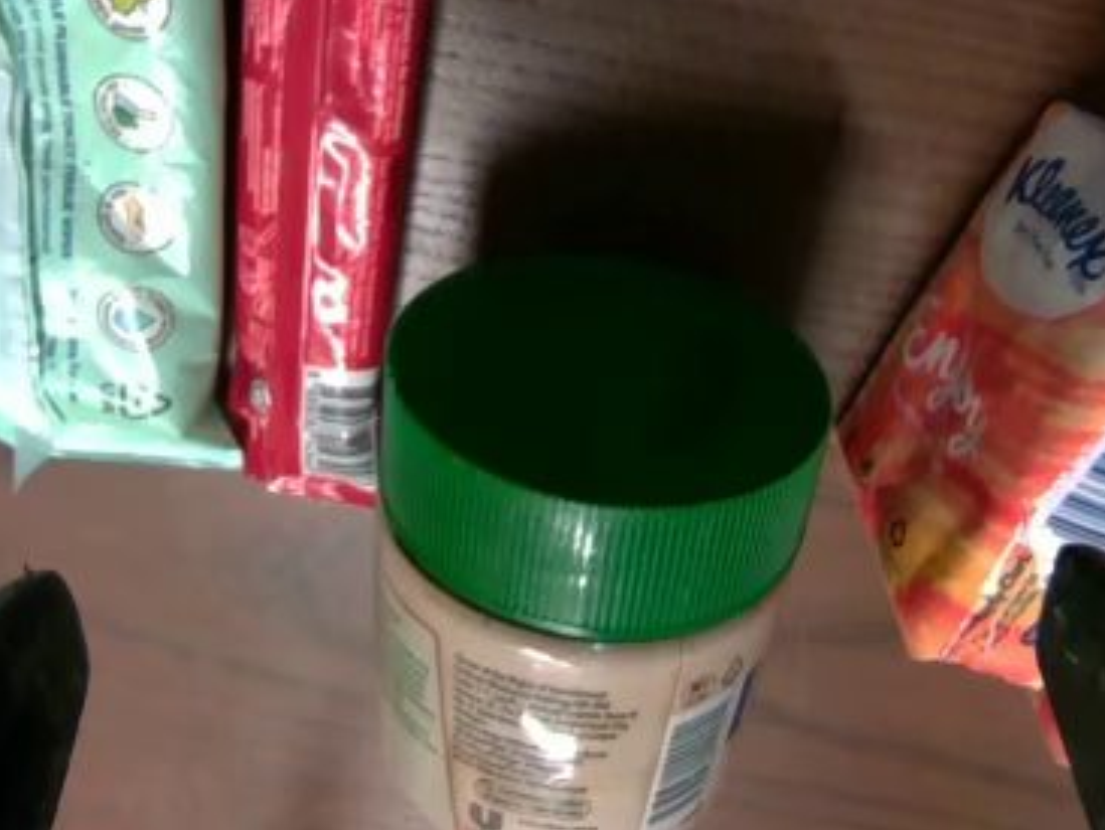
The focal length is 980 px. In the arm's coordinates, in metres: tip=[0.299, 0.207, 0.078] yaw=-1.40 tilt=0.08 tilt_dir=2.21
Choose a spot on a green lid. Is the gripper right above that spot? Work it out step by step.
Green lid: pixel (605, 430)
Where the gripper would land: (559, 448)
Gap right in the image ≈ 0.006 m
Gap up in the image ≈ -0.001 m
Image right, in the arm's axes = (cos(yaw), sin(yaw)) = (cos(-1.40), sin(-1.40)) = (0.170, -0.985)
Image up, in the arm's axes = (-sin(yaw), cos(yaw)) = (0.985, 0.170)
Move = gap right × image right + gap up × image up = 0.006 × (0.170, -0.985) + (-0.001) × (0.985, 0.170) = (0.000, -0.006) m
Target = tip + move = (0.299, 0.207) + (0.000, -0.006) = (0.299, 0.201) m
Length of the move = √(0.000² + (-0.006)²) = 0.006 m
Lined up (within 0.02 m)? 0.006 < 0.02, so yes
